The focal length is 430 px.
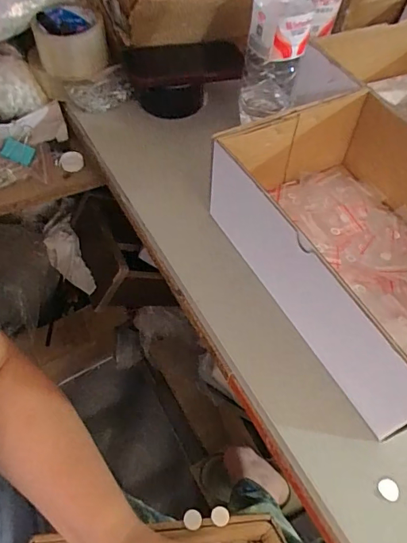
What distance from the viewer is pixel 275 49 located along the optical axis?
0.49m

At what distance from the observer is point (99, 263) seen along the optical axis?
0.89 meters

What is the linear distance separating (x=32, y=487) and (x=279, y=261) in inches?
11.57

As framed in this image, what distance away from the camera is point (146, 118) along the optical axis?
0.58 m

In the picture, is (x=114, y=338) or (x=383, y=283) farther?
(x=114, y=338)

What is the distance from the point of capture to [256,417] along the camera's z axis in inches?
14.63

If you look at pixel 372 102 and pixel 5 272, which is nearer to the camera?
pixel 372 102

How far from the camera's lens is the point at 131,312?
106.7cm

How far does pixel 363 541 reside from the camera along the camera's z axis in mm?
303

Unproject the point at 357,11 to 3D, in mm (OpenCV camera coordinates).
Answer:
(264, -445, 739)

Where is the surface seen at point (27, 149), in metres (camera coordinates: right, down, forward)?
(-0.248, -0.172, 0.595)

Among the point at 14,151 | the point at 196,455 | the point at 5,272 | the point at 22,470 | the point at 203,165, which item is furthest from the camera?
the point at 196,455

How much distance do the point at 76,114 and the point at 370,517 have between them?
0.57 metres

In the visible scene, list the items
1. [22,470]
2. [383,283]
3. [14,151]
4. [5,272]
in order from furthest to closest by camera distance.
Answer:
1. [5,272]
2. [14,151]
3. [383,283]
4. [22,470]

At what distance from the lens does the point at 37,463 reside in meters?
0.33

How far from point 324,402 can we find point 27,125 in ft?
1.72

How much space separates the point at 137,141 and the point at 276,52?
0.20 m

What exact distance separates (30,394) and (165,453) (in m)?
0.79

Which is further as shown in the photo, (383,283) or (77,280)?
(77,280)

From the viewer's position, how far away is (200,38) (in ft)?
1.98

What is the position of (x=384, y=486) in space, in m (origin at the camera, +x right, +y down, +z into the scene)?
(0.137, 0.163, 0.324)

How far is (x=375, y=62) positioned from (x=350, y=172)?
0.23 m

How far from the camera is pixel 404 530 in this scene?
308 mm
